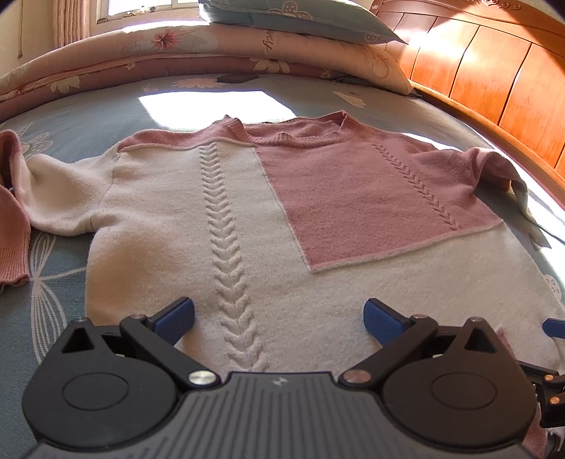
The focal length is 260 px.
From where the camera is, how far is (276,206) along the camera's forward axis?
22.6 centimetres

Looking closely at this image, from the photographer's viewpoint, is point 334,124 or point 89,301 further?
point 334,124

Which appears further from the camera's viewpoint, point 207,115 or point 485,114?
point 485,114

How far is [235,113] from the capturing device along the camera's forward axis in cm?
40.5

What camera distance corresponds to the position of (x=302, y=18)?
2.030 ft

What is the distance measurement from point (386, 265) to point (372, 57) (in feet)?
3.111

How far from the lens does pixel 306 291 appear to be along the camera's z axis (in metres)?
0.165

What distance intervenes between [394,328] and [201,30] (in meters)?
0.898

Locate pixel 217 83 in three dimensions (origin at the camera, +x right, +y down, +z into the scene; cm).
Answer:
(-16.4, -40.3, 59.3)

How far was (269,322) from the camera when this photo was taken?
147mm

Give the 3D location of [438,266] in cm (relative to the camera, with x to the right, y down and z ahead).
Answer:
(13.3, 2.5, 19.1)

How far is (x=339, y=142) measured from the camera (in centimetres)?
33.8

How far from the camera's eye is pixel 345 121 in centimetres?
38.0

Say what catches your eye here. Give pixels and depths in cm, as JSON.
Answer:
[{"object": "bed", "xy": [71, 117], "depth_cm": 39.9}]

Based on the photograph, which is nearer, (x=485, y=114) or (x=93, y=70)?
(x=93, y=70)

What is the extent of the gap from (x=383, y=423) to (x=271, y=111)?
1.532 ft

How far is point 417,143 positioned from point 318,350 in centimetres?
38.1

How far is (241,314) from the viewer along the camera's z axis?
5.86 inches
